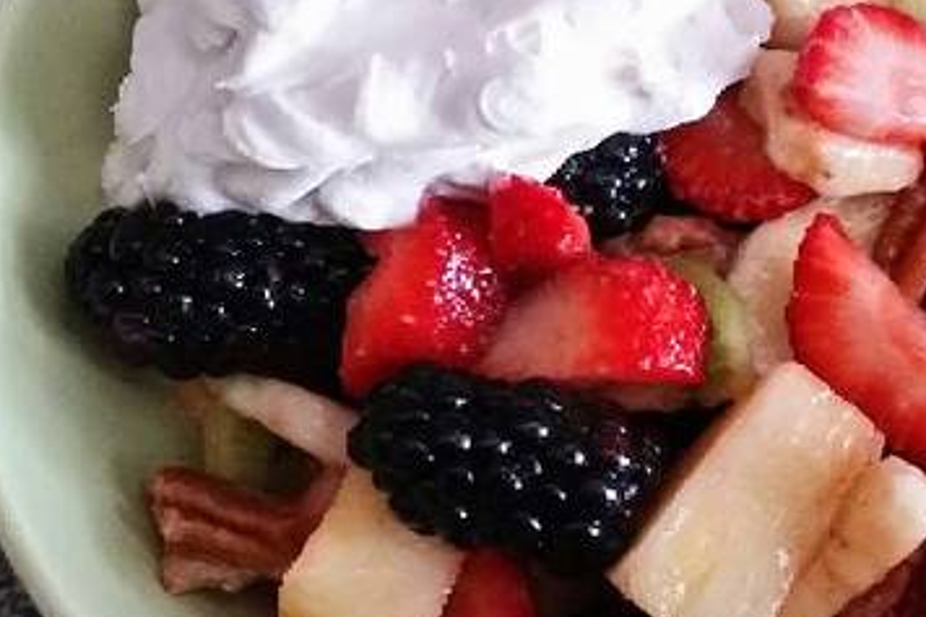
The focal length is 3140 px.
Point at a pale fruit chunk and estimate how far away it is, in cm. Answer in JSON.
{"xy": [747, 514], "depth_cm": 31.6}
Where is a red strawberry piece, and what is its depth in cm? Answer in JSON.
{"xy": [896, 360], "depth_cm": 32.2}
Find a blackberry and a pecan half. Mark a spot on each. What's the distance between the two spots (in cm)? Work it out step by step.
Blackberry: pixel (511, 464), depth ≈ 30.8 cm
Pecan half: pixel (230, 529), depth ≈ 33.2 cm
Difference across the image ≈ 3.2 cm
Depth difference = 33.2 - 30.8 = 2.4 cm
Straight-line distance = sqrt(difference across the image^2 + depth difference^2) = sqrt(3.2^2 + 2.4^2) = 4.0 cm
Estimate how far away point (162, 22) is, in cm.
33.7
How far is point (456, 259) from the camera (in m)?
0.33
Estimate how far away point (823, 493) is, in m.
0.32
